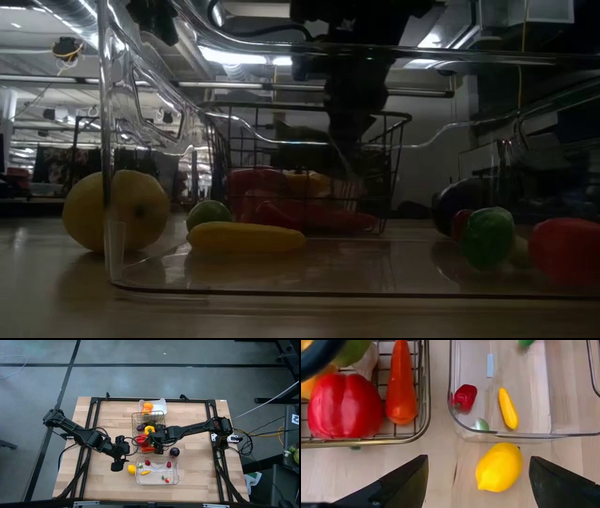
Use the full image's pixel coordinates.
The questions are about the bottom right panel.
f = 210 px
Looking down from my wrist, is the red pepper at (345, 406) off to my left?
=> yes
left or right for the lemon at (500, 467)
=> right
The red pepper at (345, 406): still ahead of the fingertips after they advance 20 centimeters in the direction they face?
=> no
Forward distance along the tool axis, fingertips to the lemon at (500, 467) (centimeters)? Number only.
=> 12.3
